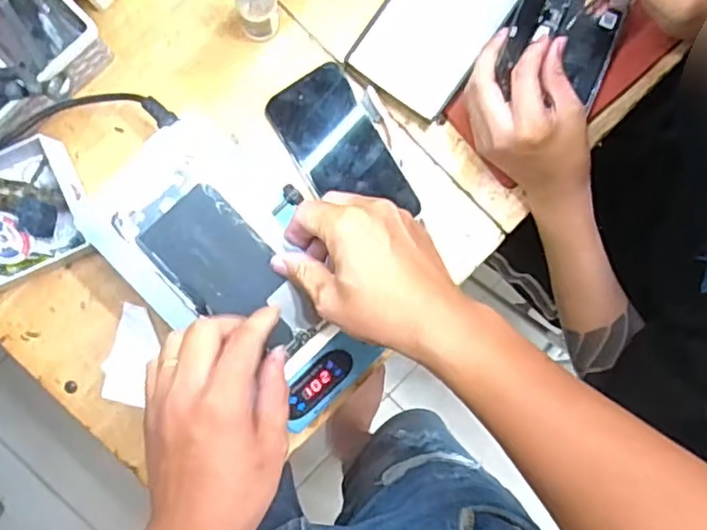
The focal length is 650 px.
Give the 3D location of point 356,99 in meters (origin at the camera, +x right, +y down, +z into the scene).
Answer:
(0.002, -0.148, 0.577)

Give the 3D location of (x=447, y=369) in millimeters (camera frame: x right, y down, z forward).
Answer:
(53, 59, 366)

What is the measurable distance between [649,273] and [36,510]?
4.142ft

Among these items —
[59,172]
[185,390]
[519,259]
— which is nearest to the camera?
[185,390]

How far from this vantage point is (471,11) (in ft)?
1.90

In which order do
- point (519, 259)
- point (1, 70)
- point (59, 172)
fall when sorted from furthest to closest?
point (519, 259)
point (59, 172)
point (1, 70)

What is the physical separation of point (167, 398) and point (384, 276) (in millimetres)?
145

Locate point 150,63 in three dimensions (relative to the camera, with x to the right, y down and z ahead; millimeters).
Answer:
(-182, -181, 577)

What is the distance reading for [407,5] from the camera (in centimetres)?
57.6

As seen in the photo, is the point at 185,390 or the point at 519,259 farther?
the point at 519,259

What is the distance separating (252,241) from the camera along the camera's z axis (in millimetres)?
454

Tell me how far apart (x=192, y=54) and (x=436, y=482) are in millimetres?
438

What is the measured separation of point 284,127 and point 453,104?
154 mm

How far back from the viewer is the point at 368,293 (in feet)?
1.25

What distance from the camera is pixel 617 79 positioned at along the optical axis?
588mm

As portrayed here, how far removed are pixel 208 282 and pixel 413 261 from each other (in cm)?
15.6

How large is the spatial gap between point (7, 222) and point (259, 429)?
31.4 cm

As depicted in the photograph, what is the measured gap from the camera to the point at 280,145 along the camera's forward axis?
1.918ft

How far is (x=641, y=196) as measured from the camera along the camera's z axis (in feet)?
2.41

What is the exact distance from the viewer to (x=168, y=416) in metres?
0.37

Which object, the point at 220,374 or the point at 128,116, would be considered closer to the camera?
the point at 220,374

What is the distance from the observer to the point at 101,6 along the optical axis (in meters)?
0.56

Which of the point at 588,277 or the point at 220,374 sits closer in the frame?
the point at 220,374
